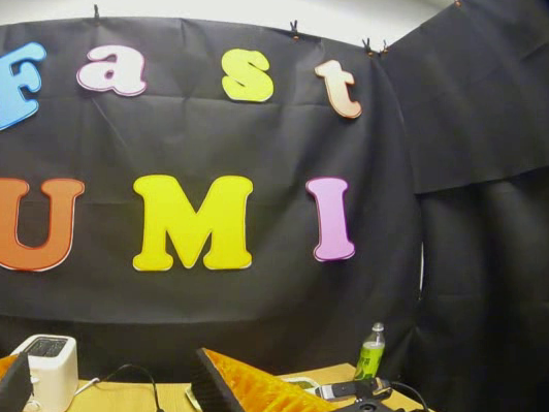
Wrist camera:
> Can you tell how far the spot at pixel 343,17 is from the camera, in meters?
1.551 m
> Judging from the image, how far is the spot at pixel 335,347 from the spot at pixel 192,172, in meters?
0.863 m
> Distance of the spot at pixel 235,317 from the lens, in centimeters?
95.5 cm
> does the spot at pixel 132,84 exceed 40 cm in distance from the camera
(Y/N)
Y
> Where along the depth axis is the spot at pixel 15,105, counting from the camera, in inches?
29.9 in
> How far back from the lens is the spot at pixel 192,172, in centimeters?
98.0 cm
